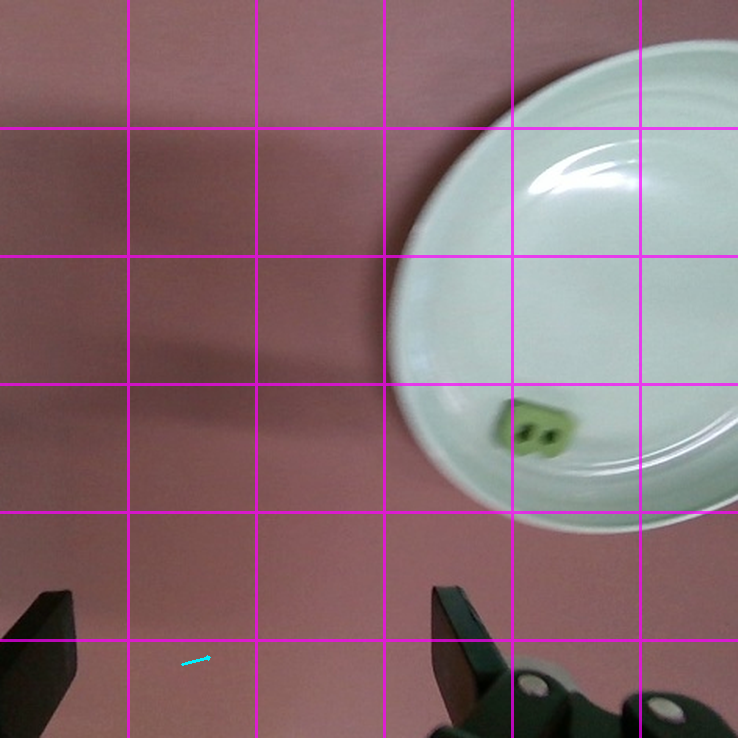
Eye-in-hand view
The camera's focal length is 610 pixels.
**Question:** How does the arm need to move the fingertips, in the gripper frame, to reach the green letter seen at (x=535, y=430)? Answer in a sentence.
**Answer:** Go 4.7 in right, 0.9 in up and 4.3 in forward.

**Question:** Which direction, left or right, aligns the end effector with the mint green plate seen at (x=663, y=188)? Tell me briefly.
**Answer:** Looks like right.

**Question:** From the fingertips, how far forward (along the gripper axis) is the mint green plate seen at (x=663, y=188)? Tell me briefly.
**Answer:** Around 3.4 in forward.

